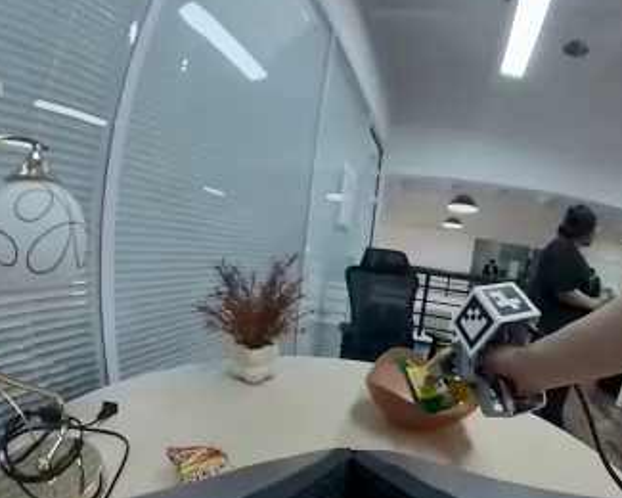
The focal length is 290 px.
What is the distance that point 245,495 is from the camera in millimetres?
62

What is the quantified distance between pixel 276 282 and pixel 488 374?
450mm

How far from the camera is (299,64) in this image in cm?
132.8

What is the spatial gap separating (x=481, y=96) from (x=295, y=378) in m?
3.68

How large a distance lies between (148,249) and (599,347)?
0.88 m

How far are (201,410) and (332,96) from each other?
1817 millimetres

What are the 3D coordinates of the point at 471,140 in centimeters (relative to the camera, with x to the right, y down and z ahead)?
(180.4, -132.3, 304.4)

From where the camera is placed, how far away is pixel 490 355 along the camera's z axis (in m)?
0.29

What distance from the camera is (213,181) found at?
2.995ft

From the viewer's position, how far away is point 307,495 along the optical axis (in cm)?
6.5

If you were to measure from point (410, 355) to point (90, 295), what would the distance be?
28.85 inches

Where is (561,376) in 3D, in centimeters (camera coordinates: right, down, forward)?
(27.6, 12.9, 22.7)

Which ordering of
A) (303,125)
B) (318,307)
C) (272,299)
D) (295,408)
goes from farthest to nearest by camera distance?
1. (318,307)
2. (303,125)
3. (272,299)
4. (295,408)

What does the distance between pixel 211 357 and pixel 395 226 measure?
335.3 centimetres

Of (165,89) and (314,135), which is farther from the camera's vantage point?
(314,135)

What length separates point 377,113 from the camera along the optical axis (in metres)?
2.74

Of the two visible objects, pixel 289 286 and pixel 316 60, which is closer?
pixel 289 286

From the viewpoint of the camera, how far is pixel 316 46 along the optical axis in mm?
1466

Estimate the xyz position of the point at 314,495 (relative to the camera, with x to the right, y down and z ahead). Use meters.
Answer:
(-0.001, 0.074, 0.068)

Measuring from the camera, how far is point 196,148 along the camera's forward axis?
2.721ft

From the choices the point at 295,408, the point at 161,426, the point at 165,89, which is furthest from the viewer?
the point at 165,89

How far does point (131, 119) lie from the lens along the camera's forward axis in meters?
0.62

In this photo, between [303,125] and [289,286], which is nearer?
[289,286]
